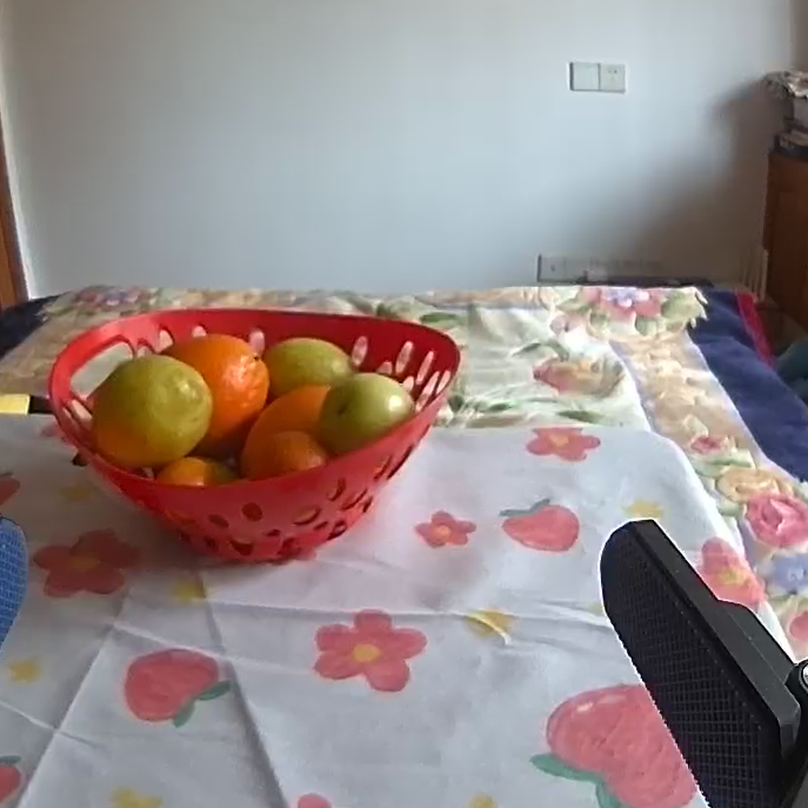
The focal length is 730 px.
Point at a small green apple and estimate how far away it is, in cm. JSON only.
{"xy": [362, 407], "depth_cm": 35.5}
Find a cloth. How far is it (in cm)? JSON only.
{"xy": [368, 800], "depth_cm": 24.4}
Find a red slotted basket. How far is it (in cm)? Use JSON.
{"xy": [251, 519], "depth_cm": 34.2}
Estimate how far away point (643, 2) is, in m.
1.822
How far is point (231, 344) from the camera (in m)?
0.443
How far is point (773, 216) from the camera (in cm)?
189.9
